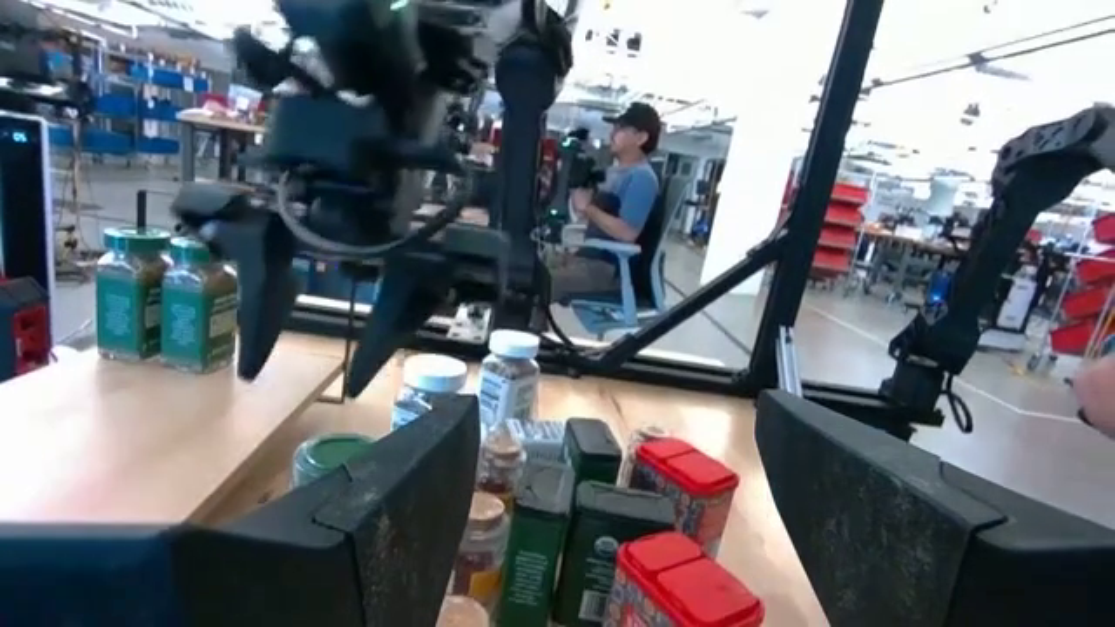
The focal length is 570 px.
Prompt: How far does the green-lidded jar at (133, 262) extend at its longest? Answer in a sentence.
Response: I'd say 111 mm.

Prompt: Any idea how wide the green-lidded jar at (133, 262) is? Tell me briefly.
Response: About 51 mm across.

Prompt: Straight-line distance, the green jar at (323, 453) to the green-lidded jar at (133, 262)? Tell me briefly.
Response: Approximately 316 mm.

